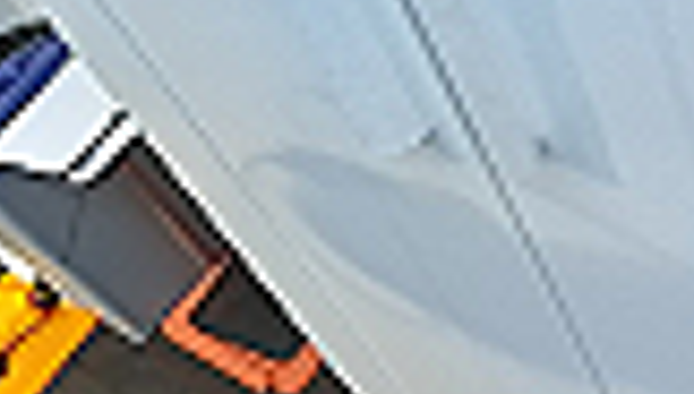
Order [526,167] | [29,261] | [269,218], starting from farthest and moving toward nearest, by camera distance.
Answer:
[29,261], [269,218], [526,167]

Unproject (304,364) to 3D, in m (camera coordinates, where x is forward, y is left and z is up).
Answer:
(1.493, 0.089, -0.334)

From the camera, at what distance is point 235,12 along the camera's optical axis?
0.45 m

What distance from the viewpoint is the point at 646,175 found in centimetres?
36.2

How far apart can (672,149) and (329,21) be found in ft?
0.53

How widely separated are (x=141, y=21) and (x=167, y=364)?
130.1cm

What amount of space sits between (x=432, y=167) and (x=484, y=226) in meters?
0.05

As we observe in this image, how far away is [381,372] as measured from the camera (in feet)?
2.77

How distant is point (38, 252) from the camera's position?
1.55 m

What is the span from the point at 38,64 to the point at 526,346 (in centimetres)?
131.0

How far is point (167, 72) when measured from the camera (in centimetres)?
56.9

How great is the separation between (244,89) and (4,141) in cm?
106.6

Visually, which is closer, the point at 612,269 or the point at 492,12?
the point at 492,12

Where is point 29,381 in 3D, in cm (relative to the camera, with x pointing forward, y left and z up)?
(187.7, 84.2, -49.2)

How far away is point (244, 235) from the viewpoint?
2.478 ft

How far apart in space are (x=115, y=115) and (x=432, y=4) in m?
0.97

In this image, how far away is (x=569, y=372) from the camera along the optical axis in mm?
565

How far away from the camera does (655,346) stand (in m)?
0.47

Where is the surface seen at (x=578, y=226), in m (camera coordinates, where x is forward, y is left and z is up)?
(0.421, -0.120, -0.016)

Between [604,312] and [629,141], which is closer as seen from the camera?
[629,141]

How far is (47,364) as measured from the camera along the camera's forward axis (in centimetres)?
189.5

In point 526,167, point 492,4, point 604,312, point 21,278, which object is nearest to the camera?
point 492,4

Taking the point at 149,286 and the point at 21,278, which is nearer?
the point at 149,286
